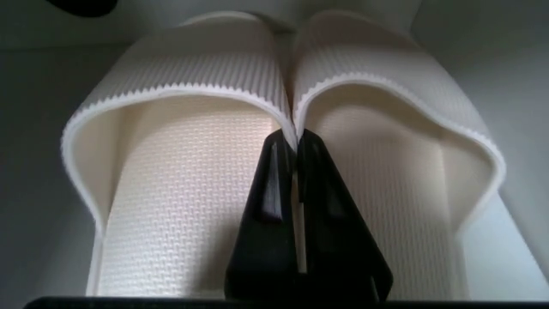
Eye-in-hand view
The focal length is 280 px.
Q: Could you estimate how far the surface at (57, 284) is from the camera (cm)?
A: 18.5 centimeters
